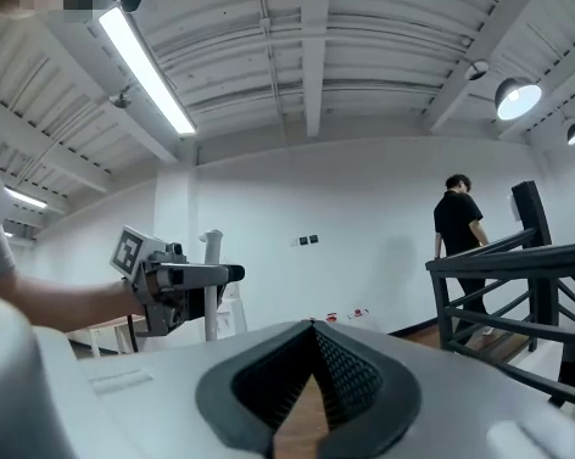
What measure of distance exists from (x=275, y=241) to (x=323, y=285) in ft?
2.419

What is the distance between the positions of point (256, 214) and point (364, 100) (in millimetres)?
2034

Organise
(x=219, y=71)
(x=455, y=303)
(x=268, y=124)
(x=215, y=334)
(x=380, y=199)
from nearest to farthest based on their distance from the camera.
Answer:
(x=215, y=334) → (x=455, y=303) → (x=219, y=71) → (x=380, y=199) → (x=268, y=124)

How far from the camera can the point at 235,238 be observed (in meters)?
2.187

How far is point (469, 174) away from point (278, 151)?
2884 millimetres

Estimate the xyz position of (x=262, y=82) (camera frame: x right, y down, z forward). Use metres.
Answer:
(-0.313, -1.566, 1.670)

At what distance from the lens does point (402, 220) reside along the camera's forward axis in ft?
6.443

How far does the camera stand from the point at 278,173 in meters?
2.257

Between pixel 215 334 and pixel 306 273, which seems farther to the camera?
pixel 306 273

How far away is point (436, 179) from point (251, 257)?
2660 millimetres

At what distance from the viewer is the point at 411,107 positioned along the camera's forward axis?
2005 mm

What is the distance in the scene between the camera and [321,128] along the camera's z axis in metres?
2.259

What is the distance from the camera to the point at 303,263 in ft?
6.711

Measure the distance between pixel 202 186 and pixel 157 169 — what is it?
2.953 ft

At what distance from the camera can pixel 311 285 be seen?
78.25 inches

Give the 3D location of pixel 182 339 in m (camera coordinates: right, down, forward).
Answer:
(-1.225, 1.219, 1.801)

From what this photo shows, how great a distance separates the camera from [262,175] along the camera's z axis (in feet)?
7.467

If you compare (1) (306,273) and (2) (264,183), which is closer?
(1) (306,273)

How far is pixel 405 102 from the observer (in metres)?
1.929

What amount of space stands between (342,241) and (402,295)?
3.198 ft

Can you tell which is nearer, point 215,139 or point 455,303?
point 455,303

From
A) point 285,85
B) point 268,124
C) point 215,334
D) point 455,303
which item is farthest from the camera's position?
point 268,124

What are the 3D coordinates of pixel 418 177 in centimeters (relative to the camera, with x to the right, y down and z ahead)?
(172.8, -71.8, 202.0)
